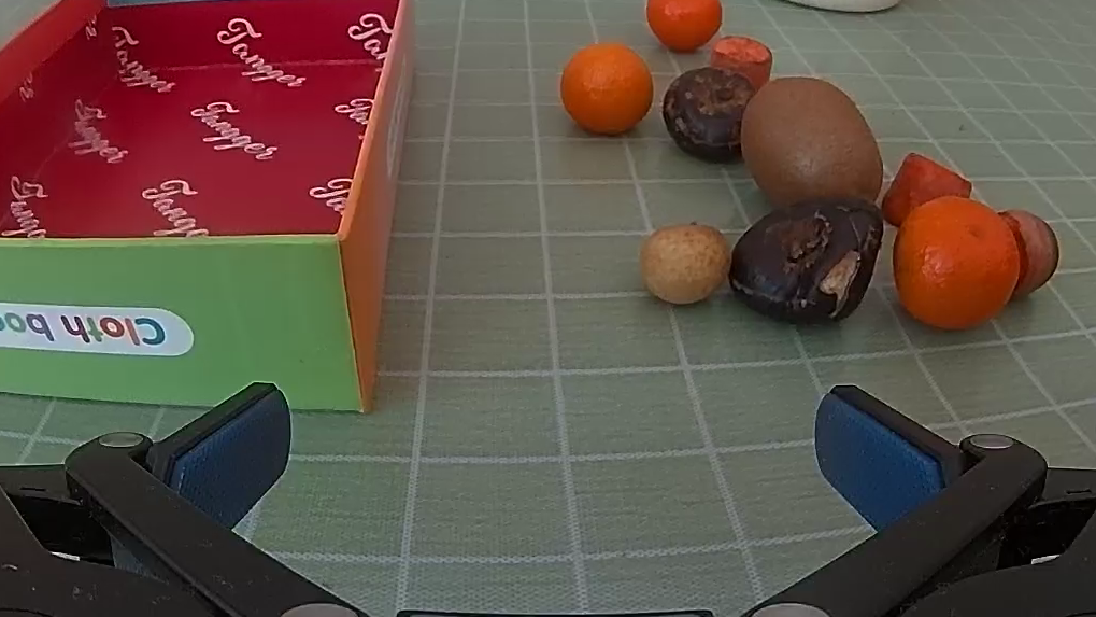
1. If this image were a map with north pointing down, which of the brown kiwi or the dark fruit near <803, 263> would lie further north?
the dark fruit
2. If rows were numbered upward starting from the bottom edge, which of the brown kiwi or the dark fruit near <803, 263> would be in a higher-numbered row?
the brown kiwi
